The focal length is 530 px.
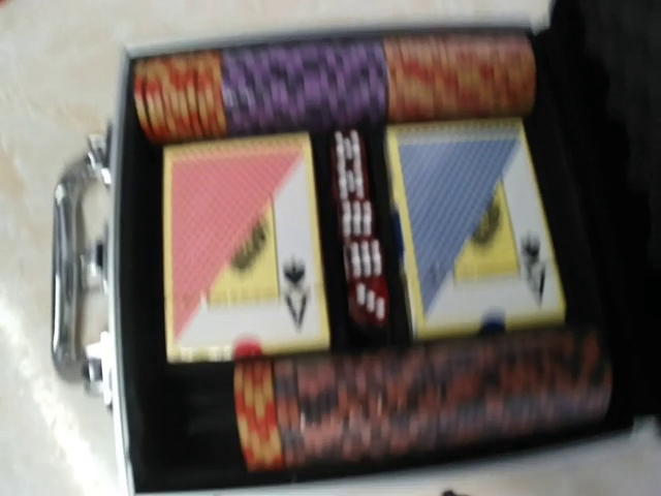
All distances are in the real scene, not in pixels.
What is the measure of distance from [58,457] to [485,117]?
0.809 ft

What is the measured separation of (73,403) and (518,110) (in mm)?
241

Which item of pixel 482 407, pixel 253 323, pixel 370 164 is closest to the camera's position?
pixel 482 407

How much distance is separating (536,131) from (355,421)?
0.487 feet

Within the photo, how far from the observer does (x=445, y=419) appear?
178 millimetres

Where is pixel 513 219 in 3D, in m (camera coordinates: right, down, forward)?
(0.080, -0.012, 0.216)

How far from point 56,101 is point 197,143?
0.099 m

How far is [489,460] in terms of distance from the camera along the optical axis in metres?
0.184

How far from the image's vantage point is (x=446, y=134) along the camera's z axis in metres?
0.228

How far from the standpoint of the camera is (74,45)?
0.887 feet

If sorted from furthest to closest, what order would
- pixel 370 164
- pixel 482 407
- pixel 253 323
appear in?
pixel 370 164
pixel 253 323
pixel 482 407

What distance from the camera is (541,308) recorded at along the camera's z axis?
0.206 meters

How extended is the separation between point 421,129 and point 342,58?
4.7 centimetres

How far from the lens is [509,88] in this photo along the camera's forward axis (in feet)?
0.728

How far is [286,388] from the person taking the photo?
0.597ft

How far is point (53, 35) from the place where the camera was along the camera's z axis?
0.894 feet

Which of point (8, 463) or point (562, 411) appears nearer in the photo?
point (562, 411)

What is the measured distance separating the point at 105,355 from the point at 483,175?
0.173 meters

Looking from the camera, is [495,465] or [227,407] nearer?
[495,465]

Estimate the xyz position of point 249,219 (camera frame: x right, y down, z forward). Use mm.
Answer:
(-31, -12, 215)

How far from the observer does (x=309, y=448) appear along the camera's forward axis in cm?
17.8

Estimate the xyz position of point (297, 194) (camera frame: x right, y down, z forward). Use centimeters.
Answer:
(-1.1, -2.2, 21.9)

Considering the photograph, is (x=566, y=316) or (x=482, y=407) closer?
(x=482, y=407)
